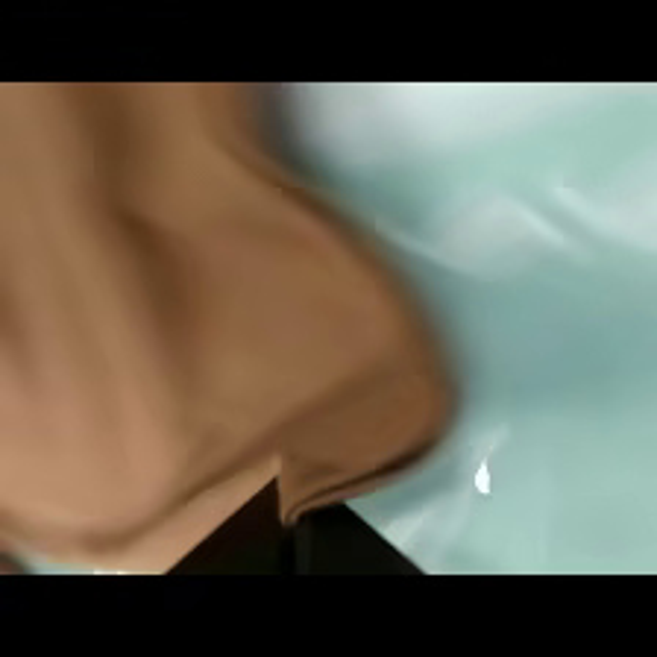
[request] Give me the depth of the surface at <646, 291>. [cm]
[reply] About 12.8 centimetres
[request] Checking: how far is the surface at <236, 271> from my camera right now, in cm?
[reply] About 18.3 centimetres
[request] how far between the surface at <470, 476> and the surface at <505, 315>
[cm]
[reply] About 5.3 centimetres
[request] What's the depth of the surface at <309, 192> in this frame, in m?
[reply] About 0.167 metres
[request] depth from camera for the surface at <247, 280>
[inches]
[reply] About 7.2 inches
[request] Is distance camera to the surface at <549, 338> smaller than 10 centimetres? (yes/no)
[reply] No
